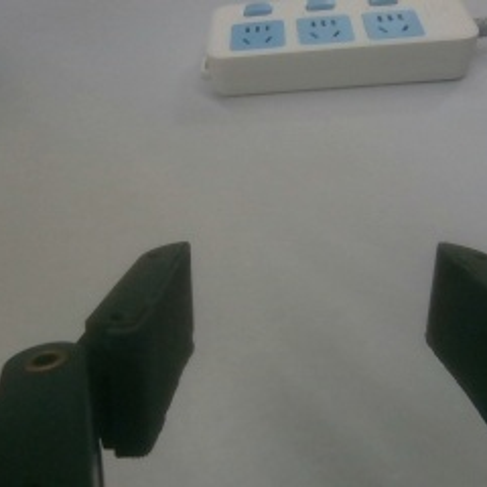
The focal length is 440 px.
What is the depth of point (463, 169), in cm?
23.6
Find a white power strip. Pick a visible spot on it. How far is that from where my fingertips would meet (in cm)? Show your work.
Where the fingertips would meet: at (308, 269), depth ~ 11.2 cm
White power strip: at (297, 45), depth ~ 26.7 cm
Ahead = object depth - fingertip depth = 26.7 - 11.2 = 15.5 cm
Right of the fingertips ~ 0.6 cm
Down from the fingertips ~ -12.6 cm
Straight-line distance = sqrt(ahead**2 + right**2 + down**2) = sqrt(15.5**2 + 0.6**2 + (-12.6)**2) = 20.0 cm
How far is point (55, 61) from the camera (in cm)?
33.5
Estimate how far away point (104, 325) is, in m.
0.07
